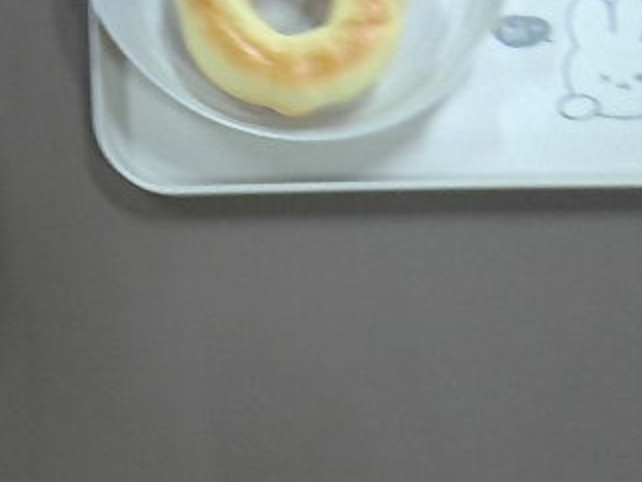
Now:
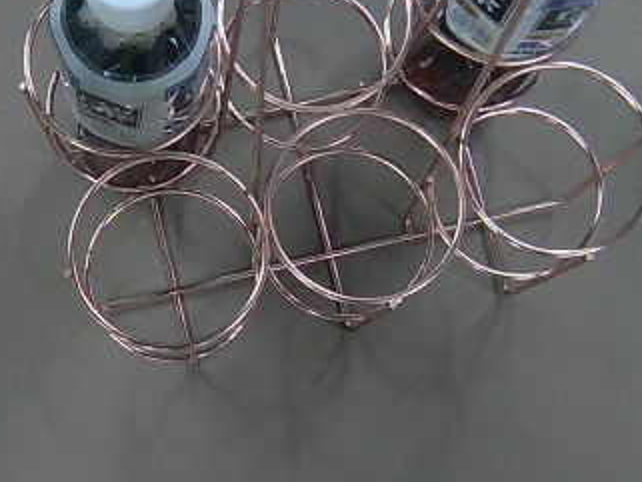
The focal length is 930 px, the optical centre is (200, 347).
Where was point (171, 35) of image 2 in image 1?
out of view
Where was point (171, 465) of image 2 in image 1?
out of view
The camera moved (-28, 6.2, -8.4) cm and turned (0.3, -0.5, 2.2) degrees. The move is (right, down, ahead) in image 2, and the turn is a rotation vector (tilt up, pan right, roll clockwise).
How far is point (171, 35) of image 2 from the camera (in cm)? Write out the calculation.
In image 1: out of view, so can't triangulate
Depth by eye ≈ 33.2 cm
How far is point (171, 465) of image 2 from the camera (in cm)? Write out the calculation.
In image 1: out of view, so can't triangulate
Depth by eye ≈ 49.7 cm
